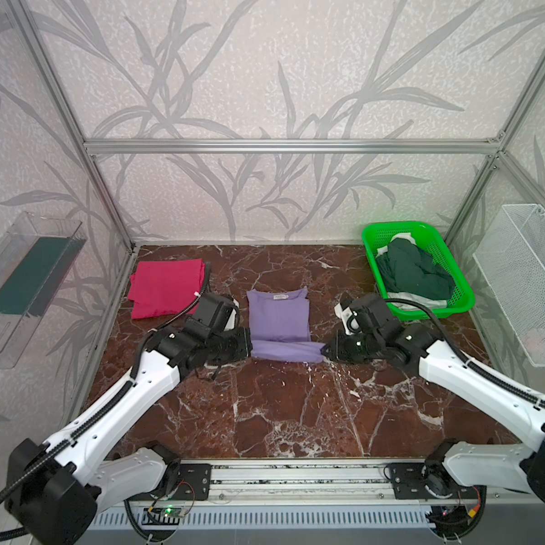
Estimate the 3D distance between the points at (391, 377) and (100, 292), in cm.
93.4
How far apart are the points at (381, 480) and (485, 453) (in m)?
0.28
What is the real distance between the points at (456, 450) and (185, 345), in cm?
54.9
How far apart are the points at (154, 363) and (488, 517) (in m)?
0.76
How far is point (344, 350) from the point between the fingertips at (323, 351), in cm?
10.3
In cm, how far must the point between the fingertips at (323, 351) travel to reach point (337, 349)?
10.9
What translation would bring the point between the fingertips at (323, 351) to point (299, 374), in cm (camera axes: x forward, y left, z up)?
11.1, 4.7, -9.1
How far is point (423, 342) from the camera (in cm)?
56.6
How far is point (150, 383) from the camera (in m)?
0.49
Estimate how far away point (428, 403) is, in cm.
87.5
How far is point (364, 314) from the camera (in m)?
0.64
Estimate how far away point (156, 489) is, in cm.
63.7
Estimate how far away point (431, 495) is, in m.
0.73
